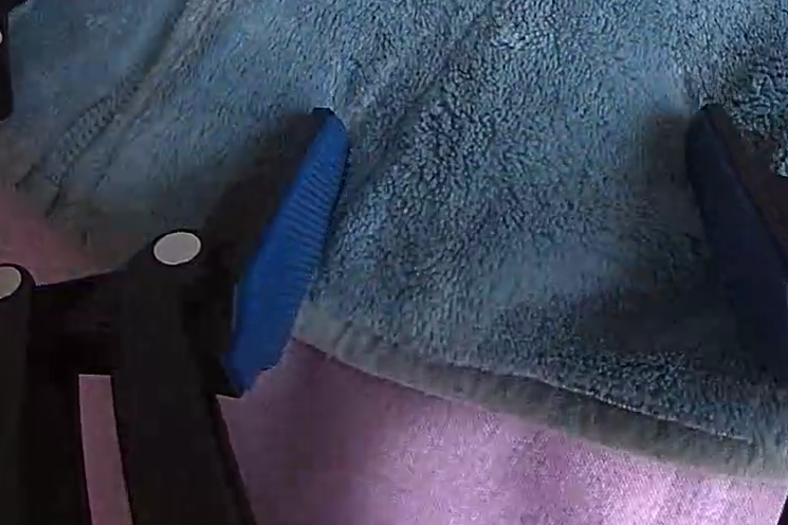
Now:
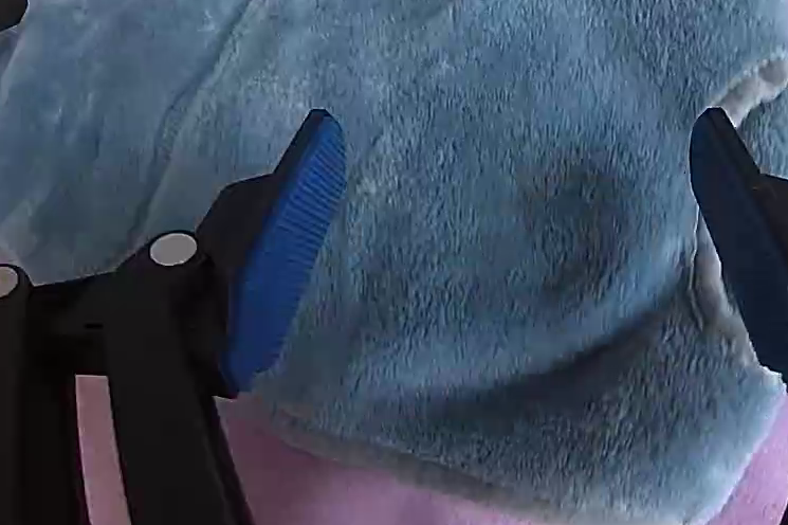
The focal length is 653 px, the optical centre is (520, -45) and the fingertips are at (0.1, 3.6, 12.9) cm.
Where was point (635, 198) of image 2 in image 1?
out of view
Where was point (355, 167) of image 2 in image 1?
[483, 15]
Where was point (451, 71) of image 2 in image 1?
out of view
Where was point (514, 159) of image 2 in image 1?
[679, 32]
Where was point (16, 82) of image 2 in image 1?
out of view
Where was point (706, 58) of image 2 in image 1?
out of view
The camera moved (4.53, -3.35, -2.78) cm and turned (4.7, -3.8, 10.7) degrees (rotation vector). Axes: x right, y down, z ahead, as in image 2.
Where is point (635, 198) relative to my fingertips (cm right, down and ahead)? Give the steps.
Match in image 1: out of view, so can't triangulate
Depth by eye ≈ 13.9 cm
Right of the camera ≈ 2.6 cm
Down from the camera ≈ 5.5 cm
Offset = (right, down, depth) - fingertips = (2.6, 5.5, 13.9) - (0.1, 3.6, 12.9) = (2.5, 1.9, 1.0) cm
If I closed now, would that point be between the fingertips? no
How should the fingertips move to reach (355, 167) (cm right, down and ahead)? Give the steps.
Match in image 1: (483, 15)
Lens distortion: noticeable, but triangulation still works here
Corrected for the turn = (483, 15) rotated by (-4.7, 3.8, -10.7) degrees = (543, 71)
Parallax in x = 543 - 355 = 188 px
Pixels from centre = 543 - 520 = 23 px
Depth = (focal length × move right - pixels from centre × move ahead) / parallax = (653 × 4.53 - 23 × (-2.78)) / 188 = (2958.09 - (-63.94)) / 188 = 3022.03 / 188 = 16.1 cm
Right of the camera ≈ -4.3 cm
Down from the camera ≈ 5.6 cm
Offset = (right, down, depth) - fingertips = (-4.3, 5.6, 16.1) - (0.1, 3.6, 12.9) = (-4.4, 2.0, 3.2) cm
If I closed now, would that point be between the fingertips? no
